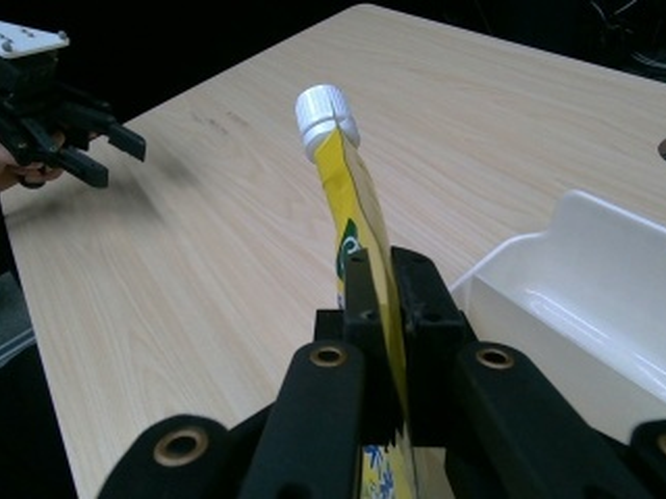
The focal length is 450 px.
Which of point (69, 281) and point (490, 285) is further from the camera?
point (69, 281)

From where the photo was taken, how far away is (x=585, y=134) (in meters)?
0.41

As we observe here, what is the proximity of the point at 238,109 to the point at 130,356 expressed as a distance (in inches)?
13.78

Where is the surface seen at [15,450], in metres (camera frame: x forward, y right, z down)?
(0.414, -0.290, 0.184)

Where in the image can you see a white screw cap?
(323, 115)

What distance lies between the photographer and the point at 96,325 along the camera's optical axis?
0.38m

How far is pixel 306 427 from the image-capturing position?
0.181 ft

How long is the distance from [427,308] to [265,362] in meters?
0.26

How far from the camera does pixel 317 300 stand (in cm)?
34.7

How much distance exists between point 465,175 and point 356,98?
0.636 ft

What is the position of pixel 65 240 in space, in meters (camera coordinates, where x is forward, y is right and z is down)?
(0.472, -0.278, -0.010)

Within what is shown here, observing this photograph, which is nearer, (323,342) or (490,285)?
(323,342)

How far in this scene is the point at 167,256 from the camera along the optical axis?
42.1cm

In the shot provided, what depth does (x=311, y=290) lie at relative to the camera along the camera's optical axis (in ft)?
1.17

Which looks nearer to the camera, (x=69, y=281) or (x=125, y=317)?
(x=125, y=317)

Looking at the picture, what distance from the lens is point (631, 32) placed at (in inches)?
56.64

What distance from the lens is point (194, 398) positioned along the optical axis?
315mm

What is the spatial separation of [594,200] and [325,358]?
22.0cm
